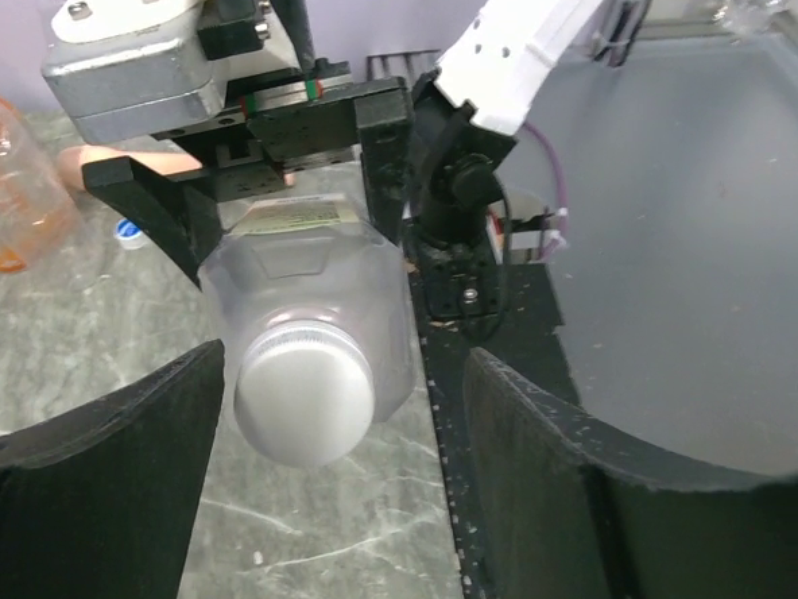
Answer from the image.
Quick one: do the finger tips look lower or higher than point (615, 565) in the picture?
higher
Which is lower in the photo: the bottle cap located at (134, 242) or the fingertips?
the fingertips
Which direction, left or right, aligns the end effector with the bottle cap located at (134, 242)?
left
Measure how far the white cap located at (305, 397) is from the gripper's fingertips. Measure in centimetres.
1.6
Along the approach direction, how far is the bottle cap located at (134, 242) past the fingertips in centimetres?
27.5
